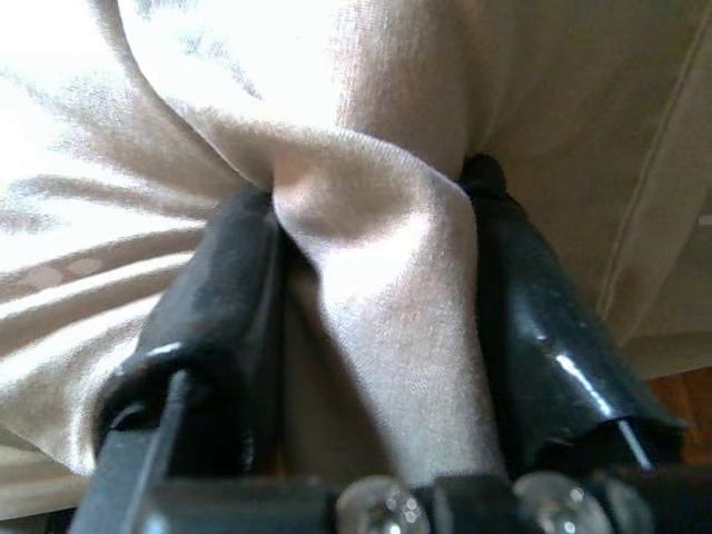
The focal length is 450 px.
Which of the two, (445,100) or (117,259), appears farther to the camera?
(117,259)

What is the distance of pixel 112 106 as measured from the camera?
0.084 meters

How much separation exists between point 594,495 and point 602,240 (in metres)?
0.059

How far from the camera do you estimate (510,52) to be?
0.241 feet

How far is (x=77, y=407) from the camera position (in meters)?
0.084

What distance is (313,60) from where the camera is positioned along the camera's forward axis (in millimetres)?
66

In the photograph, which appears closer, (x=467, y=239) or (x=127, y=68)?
(x=467, y=239)

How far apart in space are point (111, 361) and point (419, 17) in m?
0.078

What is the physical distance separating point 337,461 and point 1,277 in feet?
0.246

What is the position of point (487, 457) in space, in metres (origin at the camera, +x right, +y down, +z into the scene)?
(0.016, 0.023, 0.053)

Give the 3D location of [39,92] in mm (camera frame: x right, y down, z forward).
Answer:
(-63, -33, 89)

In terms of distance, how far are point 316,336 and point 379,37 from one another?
43 millimetres

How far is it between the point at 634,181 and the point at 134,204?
10.2cm

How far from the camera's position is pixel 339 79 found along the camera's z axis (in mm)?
63

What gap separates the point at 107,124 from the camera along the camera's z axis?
86 millimetres

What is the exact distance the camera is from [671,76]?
3.29 inches

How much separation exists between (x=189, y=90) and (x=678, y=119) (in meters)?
0.090

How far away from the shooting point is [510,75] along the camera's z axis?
0.251 feet

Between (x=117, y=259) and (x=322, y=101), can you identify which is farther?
(x=117, y=259)

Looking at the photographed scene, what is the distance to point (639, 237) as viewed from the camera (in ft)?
0.314

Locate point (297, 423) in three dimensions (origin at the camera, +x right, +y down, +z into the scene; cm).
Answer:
(-0.8, 2.3, 6.2)
